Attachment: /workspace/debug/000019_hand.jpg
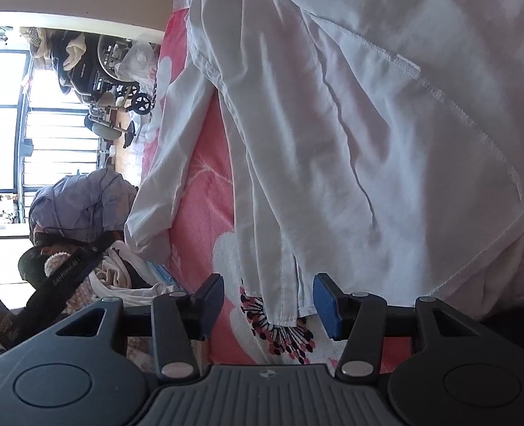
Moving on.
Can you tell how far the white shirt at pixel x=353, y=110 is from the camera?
23.8 cm
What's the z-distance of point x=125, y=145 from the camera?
210.0 cm
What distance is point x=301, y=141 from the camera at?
29.2 cm
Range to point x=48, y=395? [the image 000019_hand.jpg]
4.2 cm
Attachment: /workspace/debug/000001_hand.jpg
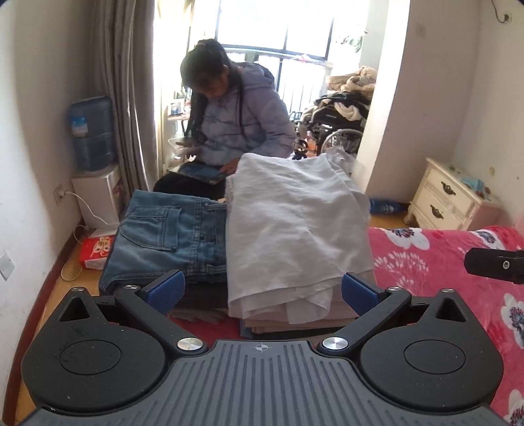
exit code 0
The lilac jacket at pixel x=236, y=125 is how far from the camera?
93.5 cm
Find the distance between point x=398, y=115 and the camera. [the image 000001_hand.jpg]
133.6 cm
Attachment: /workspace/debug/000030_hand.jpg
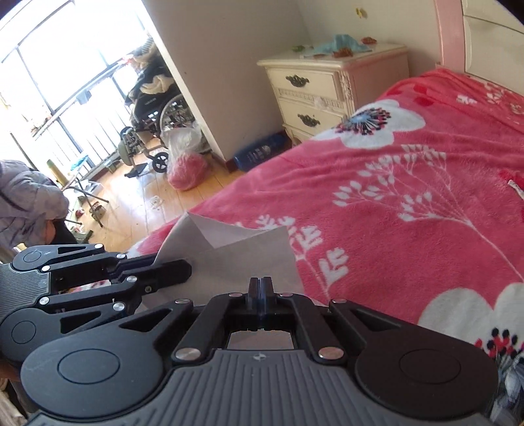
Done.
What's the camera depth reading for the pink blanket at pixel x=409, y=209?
27.0 cm
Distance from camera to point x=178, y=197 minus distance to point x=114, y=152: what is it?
-98.2 cm
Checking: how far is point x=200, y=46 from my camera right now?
91.7 cm
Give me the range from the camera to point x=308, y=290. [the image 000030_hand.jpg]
25.8 cm
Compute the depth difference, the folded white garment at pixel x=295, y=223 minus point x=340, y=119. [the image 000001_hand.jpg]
-146.2 cm
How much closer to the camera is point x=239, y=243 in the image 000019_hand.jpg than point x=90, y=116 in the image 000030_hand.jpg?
167.3 cm
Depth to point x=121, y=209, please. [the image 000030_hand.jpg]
168.2 cm
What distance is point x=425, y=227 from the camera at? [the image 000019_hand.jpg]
16.0 cm
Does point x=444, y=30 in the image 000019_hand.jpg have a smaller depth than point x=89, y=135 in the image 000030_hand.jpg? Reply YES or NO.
YES
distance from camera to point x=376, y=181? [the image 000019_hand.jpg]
22.6 cm
